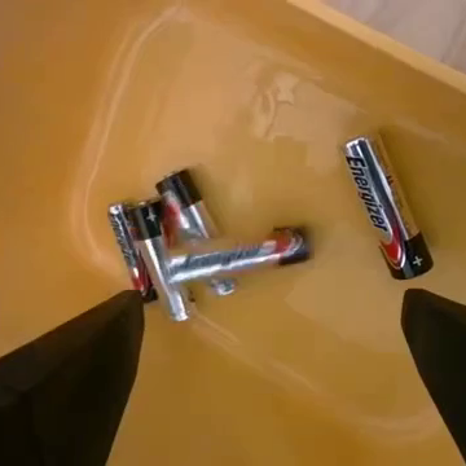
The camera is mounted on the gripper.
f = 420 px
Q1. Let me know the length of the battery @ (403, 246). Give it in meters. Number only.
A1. 0.05

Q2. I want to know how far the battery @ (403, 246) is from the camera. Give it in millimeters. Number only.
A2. 140

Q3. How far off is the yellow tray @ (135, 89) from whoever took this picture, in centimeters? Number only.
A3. 16

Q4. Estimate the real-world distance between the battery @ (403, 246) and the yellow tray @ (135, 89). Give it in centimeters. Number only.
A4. 11

